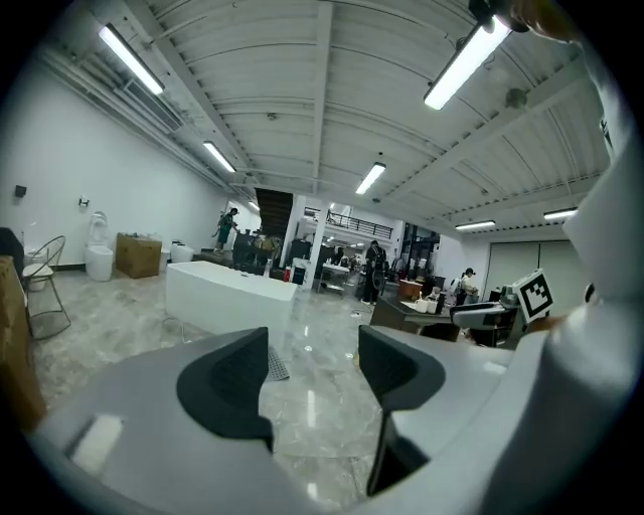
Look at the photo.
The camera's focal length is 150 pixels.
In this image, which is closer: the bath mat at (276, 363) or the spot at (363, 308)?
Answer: the bath mat at (276, 363)
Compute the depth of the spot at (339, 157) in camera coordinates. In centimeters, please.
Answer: approx. 258.2 cm
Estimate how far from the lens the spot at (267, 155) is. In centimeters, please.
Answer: approx. 286.4 cm
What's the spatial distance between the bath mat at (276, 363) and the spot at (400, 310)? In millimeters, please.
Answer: approx. 1141 mm
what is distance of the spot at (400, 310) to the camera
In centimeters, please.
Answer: approx. 105.5 cm
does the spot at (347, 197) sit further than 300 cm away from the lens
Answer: yes
